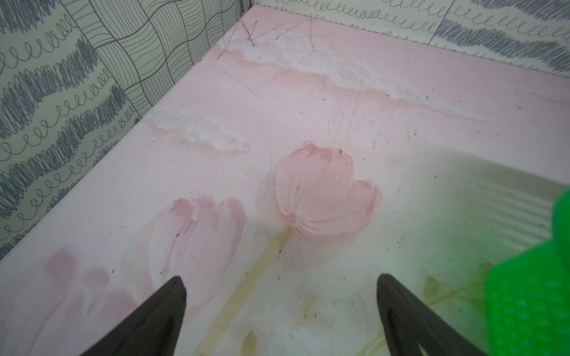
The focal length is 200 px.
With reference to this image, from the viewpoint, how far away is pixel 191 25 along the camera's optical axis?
13.87 inches

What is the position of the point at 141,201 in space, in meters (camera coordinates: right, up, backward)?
(-0.145, -0.027, -0.207)

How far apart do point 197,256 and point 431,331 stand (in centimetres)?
17.4

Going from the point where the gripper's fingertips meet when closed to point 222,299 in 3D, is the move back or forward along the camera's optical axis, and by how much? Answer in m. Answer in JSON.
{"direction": "forward", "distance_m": 0.071}

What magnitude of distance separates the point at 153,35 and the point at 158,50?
19mm

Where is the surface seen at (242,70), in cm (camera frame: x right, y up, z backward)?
(-6.0, 15.0, -31.3)

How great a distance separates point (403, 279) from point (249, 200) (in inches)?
6.15

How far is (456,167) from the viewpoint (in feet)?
0.762

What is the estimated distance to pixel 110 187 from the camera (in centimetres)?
21.3

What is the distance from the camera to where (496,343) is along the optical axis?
0.142m

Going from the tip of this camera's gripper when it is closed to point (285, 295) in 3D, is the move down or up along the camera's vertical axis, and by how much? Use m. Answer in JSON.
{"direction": "down", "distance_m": 0.046}

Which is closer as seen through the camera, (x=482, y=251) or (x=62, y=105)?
(x=482, y=251)

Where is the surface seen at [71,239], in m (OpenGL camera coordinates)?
(-0.198, -0.058, -0.188)

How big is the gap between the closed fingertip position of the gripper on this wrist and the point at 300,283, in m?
0.088

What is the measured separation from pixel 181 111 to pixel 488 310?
1.196 feet

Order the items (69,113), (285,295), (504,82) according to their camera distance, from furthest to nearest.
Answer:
(504,82), (69,113), (285,295)

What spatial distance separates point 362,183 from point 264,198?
0.356ft

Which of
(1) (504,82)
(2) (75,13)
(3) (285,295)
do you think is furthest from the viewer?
(1) (504,82)

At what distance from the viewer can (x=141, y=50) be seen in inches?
11.27

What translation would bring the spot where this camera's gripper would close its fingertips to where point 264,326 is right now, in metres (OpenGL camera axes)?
(-0.013, -0.063, -0.063)

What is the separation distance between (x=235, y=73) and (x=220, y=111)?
3.14 inches

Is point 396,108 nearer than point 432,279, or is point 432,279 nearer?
point 432,279

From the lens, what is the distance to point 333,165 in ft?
0.758

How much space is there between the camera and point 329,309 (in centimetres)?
16.3

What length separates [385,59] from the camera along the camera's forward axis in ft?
1.094

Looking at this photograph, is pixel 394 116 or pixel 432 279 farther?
pixel 394 116

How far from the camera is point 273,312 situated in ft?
0.532
